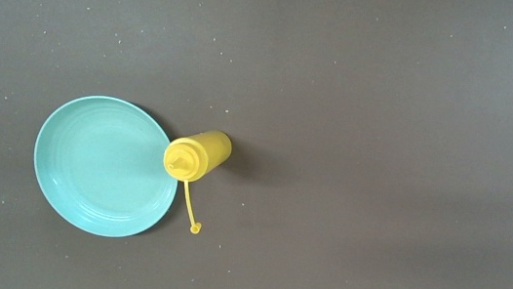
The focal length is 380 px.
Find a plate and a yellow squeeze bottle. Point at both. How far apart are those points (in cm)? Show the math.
Plate: at (102, 177), depth ≈ 54.2 cm
Yellow squeeze bottle: at (191, 155), depth ≈ 39.7 cm
Gap in the image plane ≈ 17.7 cm
Depth gap = 54.2 - 39.7 = 14.5 cm
Straight-line distance = √(gap in the image plane² + depth gap²) = √(17.7² + 14.5²) = 22.9 cm
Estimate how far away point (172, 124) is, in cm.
53.1
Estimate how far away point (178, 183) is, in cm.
54.9
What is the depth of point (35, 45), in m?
0.506
